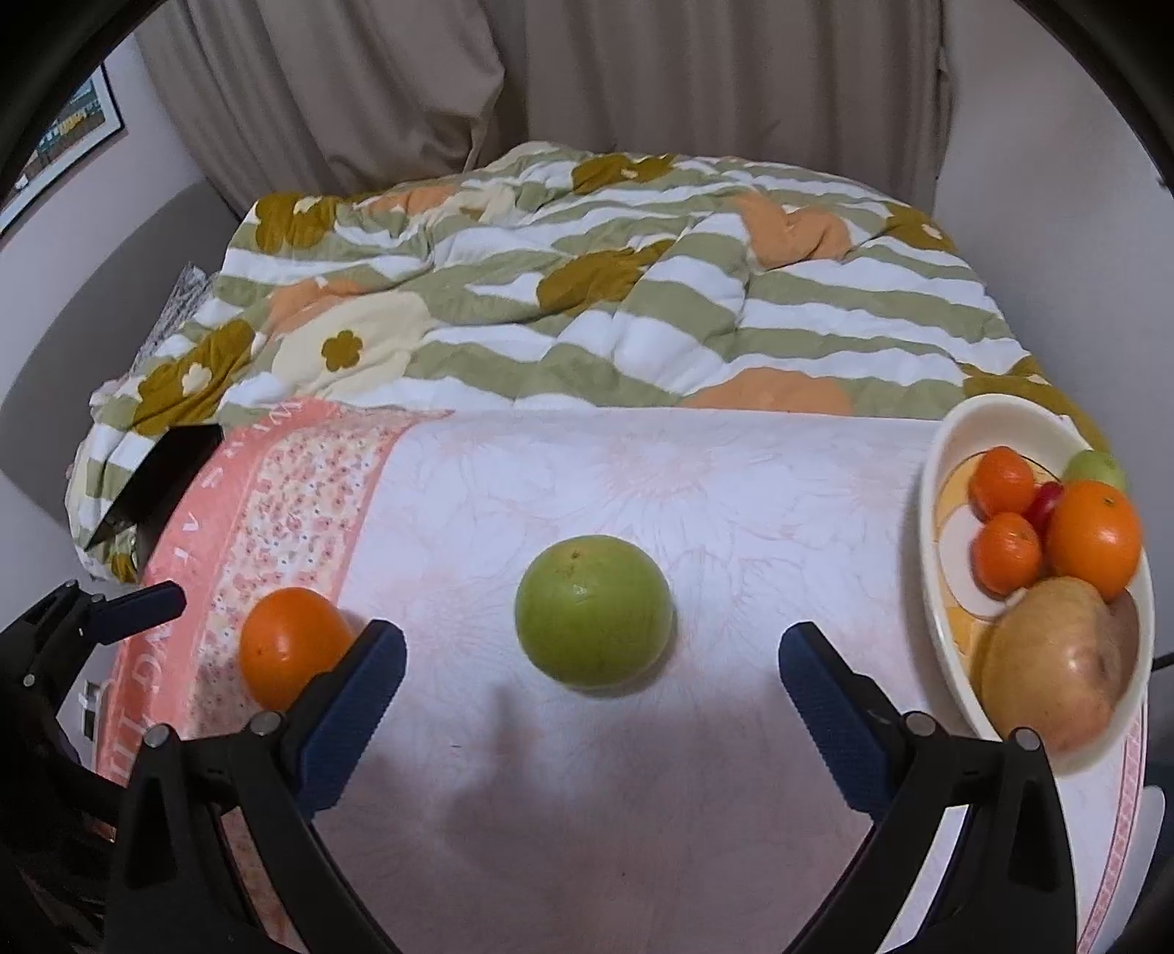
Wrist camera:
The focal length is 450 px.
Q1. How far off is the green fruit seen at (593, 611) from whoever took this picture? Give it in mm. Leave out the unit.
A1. 130

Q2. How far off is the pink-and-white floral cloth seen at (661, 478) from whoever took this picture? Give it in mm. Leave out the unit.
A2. 202

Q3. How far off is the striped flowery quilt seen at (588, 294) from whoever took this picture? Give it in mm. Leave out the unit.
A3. 551

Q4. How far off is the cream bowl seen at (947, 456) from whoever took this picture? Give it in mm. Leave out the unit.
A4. 162

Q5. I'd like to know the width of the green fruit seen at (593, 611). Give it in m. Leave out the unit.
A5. 0.052

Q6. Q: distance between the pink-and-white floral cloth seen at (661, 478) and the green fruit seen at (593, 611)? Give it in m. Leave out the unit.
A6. 0.090

